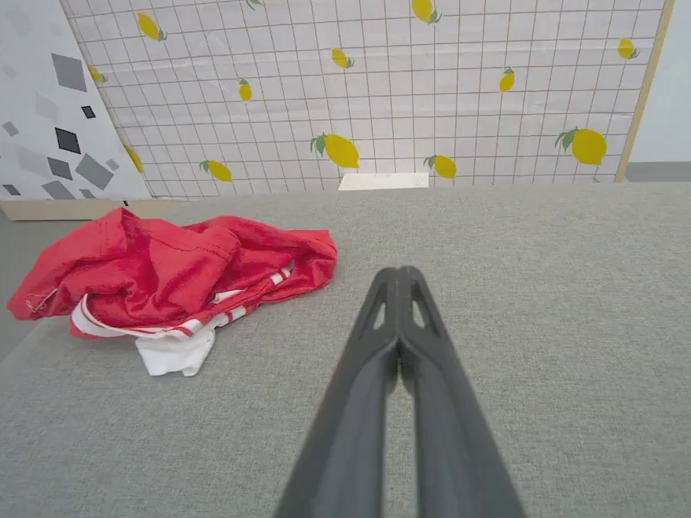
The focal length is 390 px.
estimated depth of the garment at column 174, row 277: 276 millimetres
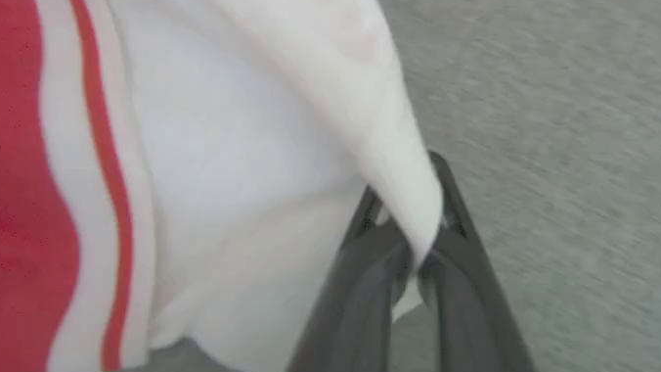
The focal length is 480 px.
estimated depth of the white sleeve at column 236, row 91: 106 millimetres
